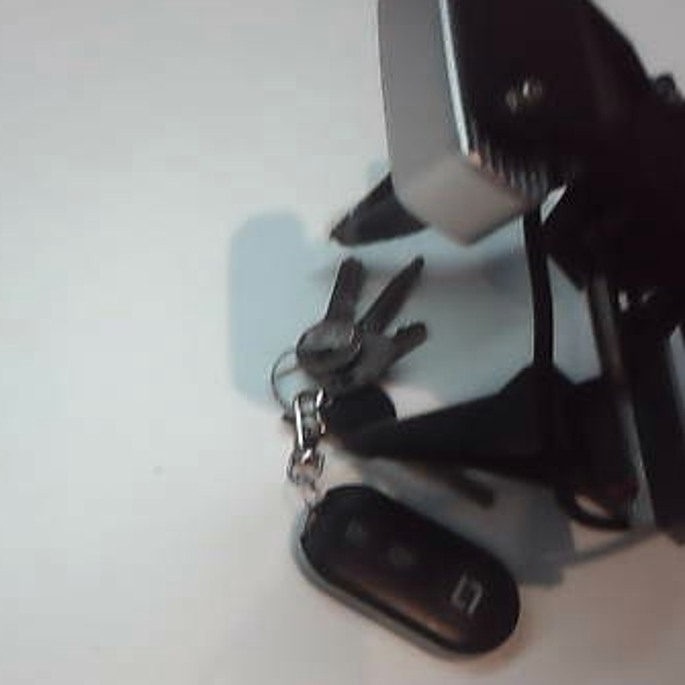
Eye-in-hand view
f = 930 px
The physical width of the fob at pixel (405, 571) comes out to 34 mm.
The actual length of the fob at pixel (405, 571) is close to 67 mm.
